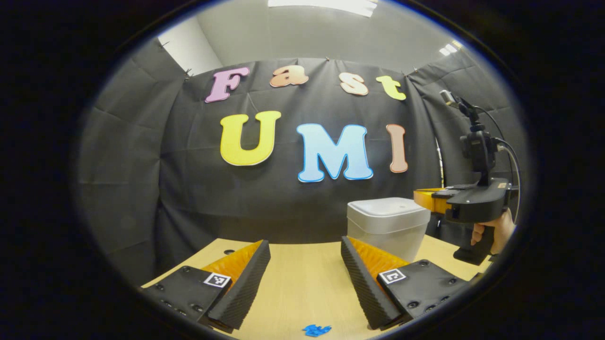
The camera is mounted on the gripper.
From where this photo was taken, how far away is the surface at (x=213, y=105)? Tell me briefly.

Roughly 77.9 centimetres.

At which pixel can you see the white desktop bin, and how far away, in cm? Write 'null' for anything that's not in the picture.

(x=386, y=227), 29.8 centimetres

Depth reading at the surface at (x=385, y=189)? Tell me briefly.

Approximately 77.3 centimetres.

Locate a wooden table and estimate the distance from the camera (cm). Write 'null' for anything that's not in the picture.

(x=302, y=283), 39.8 centimetres

